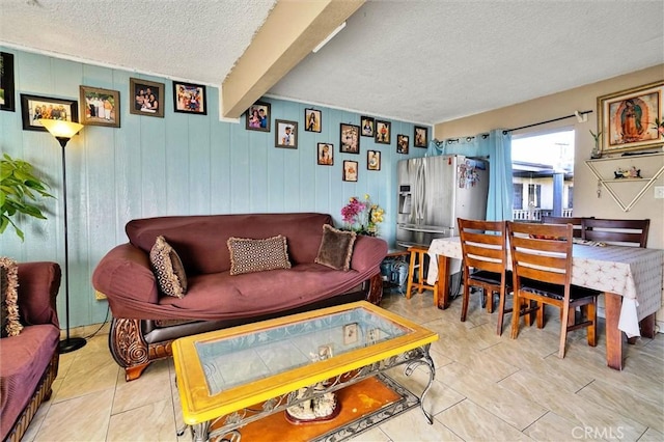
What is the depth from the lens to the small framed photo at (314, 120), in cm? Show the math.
Edges: (312, 108), (312, 132)
Real size across the view ≈ 27.1 cm
Apparent size = 132 − 108 = 24 px
Focal length ≈ 310 px
Depth = focal length × real size ÷ apparent size = 310 × 27.1 ÷ 24 = 350.0 cm
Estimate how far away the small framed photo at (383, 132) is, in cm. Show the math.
Edges: (382, 120), (382, 144)
Real size across the view ≈ 31.1 cm
Apparent size = 144 − 120 = 24 px
Depth = focal length × real size ÷ apparent size = 310 × 31.1 ÷ 24 = 401.7 cm
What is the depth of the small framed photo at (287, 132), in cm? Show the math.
Edges: (286, 120), (286, 148)
Real size across the view ≈ 30.3 cm
Apparent size = 148 − 120 = 28 px
Depth = focal length × real size ÷ apparent size = 310 × 30.3 ÷ 28 = 335.5 cm
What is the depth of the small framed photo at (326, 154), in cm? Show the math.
Edges: (325, 142), (325, 165)
Real size across the view ≈ 26.6 cm
Apparent size = 165 − 142 = 23 px
Depth = focal length × real size ÷ apparent size = 310 × 26.6 ÷ 23 = 358.5 cm
